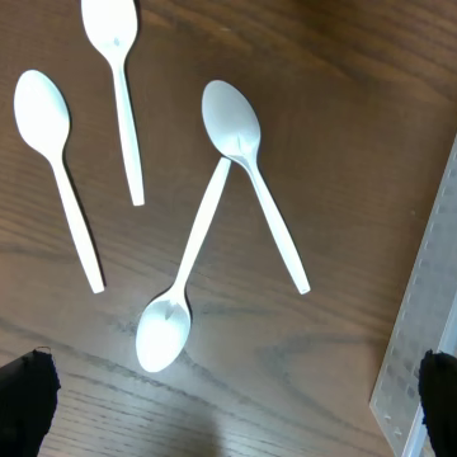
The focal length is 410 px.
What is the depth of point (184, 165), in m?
0.301
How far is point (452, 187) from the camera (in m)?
0.287
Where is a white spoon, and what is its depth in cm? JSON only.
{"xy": [41, 108], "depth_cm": 29.4}
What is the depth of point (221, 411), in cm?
31.1
